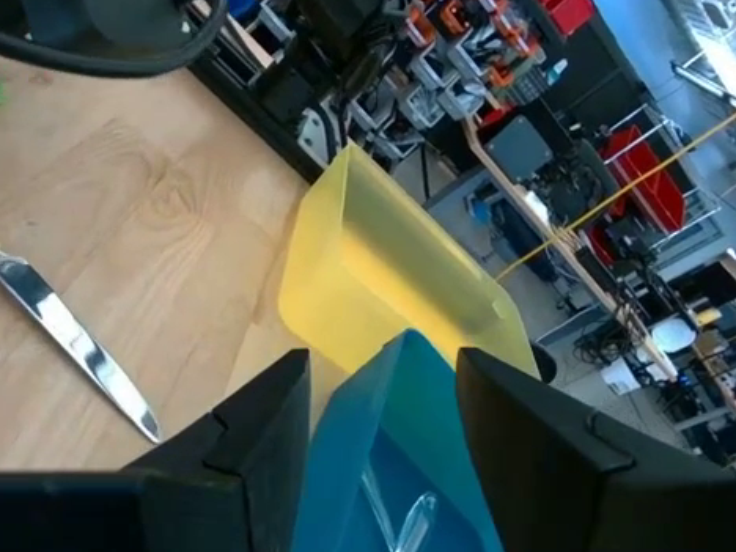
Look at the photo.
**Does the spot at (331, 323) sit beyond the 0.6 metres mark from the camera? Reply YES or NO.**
NO

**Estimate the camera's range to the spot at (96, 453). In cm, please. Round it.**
20 centimetres

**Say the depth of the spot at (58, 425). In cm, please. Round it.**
19 centimetres

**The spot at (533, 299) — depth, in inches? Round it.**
149 inches

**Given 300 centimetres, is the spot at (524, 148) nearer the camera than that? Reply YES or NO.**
YES

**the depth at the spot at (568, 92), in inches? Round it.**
171 inches

